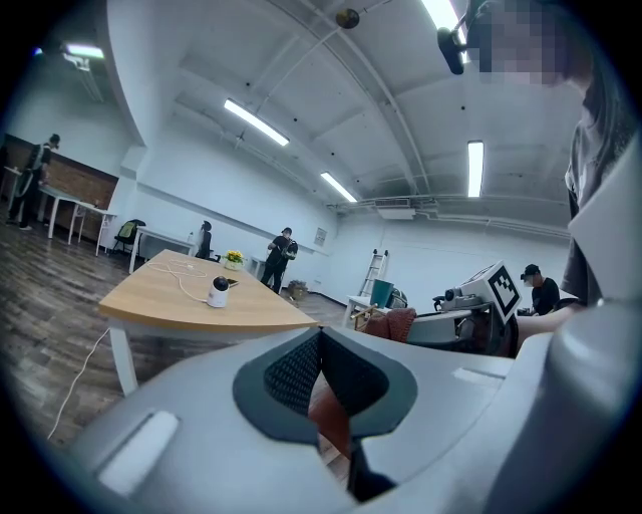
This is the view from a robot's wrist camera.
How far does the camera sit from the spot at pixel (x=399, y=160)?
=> I'd say 242.8cm.
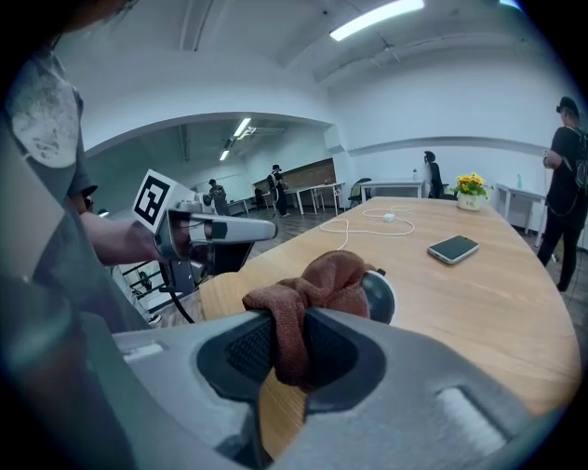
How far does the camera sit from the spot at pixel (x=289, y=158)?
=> I'd say 425.9cm.
